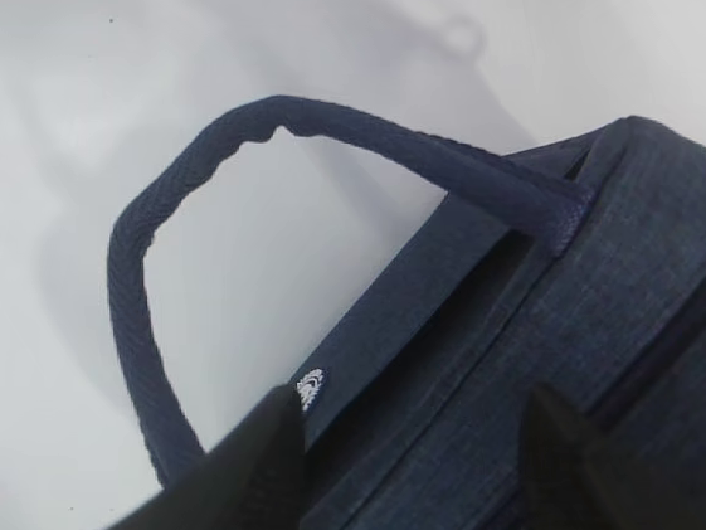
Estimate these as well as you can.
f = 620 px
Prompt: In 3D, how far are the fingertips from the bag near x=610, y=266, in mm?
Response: 66 mm.

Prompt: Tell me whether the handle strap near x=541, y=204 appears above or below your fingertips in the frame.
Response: Above.

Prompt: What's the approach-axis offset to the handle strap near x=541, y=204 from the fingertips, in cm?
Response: 4.5 cm.

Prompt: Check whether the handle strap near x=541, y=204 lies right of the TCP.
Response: Yes.

